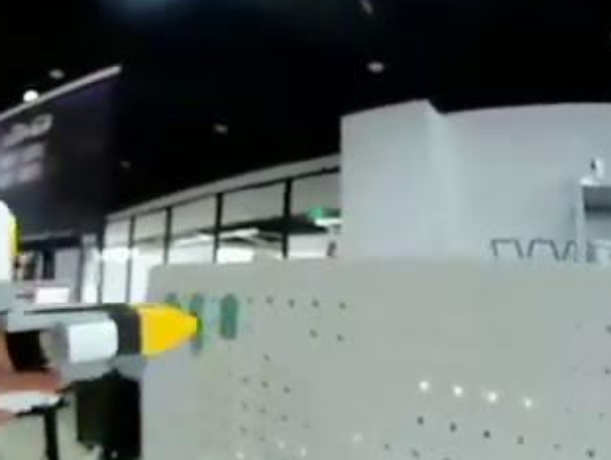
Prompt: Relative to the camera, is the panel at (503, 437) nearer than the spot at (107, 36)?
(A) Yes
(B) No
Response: A

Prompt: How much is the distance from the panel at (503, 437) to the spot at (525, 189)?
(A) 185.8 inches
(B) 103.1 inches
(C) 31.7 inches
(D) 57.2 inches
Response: B

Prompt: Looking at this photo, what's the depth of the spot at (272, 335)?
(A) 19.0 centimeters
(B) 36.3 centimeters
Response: B

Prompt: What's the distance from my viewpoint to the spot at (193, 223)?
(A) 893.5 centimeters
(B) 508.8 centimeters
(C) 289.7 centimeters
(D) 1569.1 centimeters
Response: B

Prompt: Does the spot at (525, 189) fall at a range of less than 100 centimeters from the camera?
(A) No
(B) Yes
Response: A

